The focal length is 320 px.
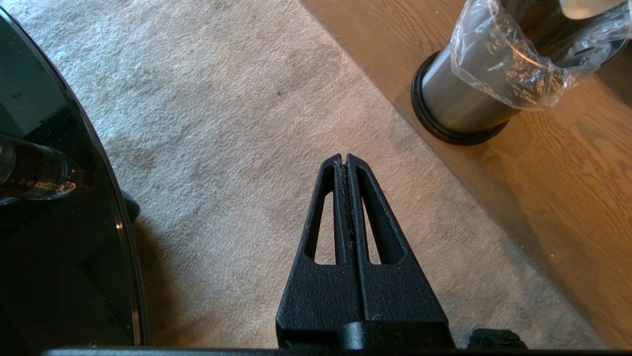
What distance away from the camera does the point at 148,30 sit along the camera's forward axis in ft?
2.473

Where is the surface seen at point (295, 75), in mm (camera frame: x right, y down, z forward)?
(-45, -252, 740)

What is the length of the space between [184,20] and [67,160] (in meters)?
0.633

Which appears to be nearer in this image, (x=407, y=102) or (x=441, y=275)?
(x=441, y=275)

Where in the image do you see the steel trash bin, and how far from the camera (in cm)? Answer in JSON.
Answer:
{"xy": [464, 99], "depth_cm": 58.8}

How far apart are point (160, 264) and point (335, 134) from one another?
1.516ft

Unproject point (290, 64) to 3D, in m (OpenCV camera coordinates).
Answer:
(-0.057, -0.280, 0.744)

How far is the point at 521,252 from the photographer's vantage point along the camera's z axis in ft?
2.236

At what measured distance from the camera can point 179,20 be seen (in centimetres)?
76.0

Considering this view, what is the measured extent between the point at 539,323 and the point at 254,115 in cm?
74.6

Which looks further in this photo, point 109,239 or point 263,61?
point 263,61

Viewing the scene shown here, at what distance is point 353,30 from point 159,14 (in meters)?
0.464

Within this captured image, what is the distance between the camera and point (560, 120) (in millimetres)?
732

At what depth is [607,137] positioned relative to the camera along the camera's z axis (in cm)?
72.6

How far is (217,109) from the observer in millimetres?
723

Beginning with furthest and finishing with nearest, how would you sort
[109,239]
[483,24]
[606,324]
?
[606,324] → [483,24] → [109,239]

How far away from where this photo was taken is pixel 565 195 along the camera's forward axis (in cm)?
70.4

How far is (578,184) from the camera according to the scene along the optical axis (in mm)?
708
